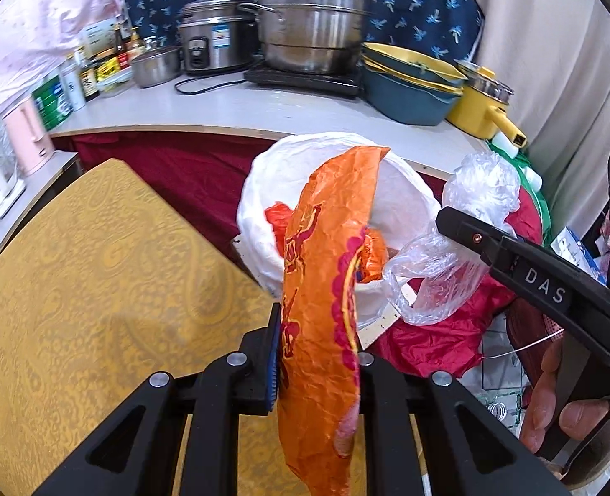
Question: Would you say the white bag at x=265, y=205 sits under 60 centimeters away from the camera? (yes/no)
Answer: yes

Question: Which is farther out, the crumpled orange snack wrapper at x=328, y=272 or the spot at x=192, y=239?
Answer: spot at x=192, y=239

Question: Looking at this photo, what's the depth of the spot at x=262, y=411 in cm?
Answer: 6.4

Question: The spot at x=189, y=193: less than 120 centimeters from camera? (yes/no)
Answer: yes

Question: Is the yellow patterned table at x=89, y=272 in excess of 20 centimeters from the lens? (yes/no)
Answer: yes

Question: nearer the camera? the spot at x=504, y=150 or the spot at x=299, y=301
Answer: spot at x=299, y=301

